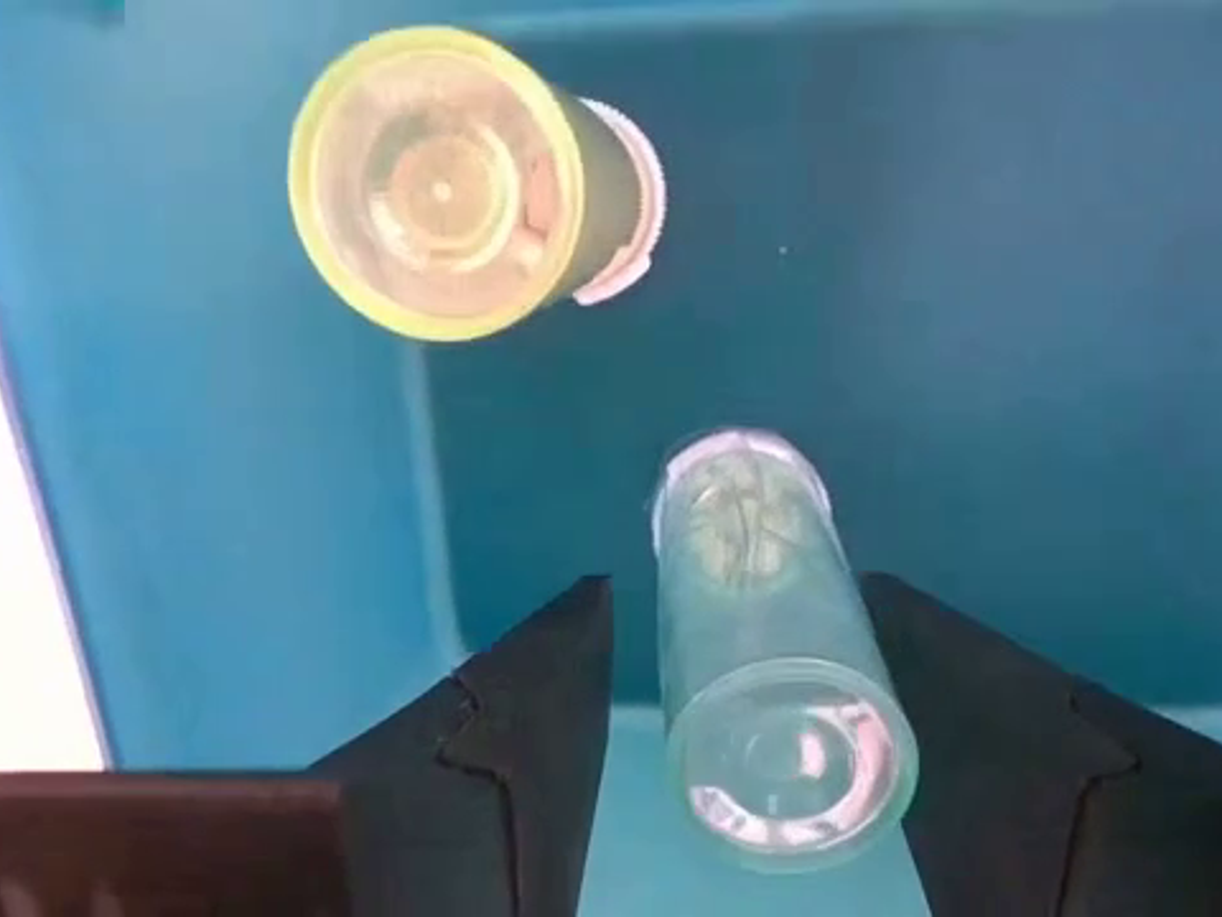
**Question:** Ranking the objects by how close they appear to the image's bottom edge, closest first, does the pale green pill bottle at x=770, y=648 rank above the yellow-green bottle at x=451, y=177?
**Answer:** yes

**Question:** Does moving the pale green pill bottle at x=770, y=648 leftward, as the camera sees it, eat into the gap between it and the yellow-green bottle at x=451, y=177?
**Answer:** yes

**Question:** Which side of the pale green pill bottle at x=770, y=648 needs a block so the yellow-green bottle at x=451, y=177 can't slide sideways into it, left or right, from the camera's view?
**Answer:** left

